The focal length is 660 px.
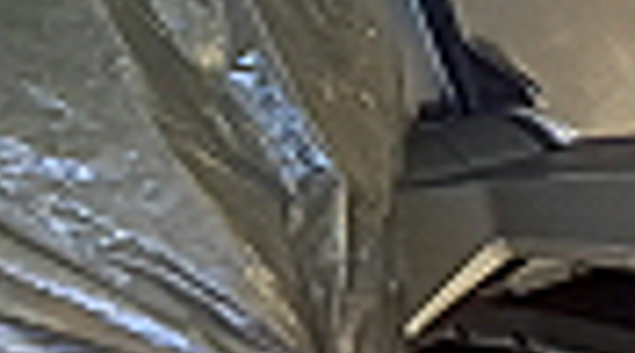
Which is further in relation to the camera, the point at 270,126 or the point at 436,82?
the point at 436,82

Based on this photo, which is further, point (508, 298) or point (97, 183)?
point (508, 298)

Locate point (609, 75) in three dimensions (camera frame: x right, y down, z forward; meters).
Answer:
(0.225, -0.081, 0.558)

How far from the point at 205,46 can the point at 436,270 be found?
139 mm

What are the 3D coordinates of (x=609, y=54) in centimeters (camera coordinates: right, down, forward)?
(22.5, -9.8, 55.7)

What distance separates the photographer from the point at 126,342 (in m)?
0.140

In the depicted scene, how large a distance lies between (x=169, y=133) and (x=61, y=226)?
0.033 metres

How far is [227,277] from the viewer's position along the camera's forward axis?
14.3 cm

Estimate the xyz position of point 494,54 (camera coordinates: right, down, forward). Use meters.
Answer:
(0.126, -0.091, 0.505)

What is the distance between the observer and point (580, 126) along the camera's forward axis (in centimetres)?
55.5

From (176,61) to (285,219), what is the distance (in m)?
0.048

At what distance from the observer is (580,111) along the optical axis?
553 millimetres

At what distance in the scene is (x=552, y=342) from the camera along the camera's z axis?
0.245 metres

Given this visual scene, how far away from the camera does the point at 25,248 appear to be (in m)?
0.144

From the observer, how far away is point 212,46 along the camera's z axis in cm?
16.5

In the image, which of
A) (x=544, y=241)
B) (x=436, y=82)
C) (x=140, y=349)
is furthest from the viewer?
(x=436, y=82)

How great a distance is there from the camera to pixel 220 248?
14.5 cm

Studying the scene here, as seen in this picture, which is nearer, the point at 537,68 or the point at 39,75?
the point at 39,75

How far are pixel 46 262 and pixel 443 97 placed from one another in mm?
417

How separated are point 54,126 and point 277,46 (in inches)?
2.37

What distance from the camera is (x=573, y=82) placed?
0.547 metres

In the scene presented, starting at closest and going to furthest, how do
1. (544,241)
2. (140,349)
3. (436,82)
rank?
(140,349) < (544,241) < (436,82)

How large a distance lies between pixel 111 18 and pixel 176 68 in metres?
0.022
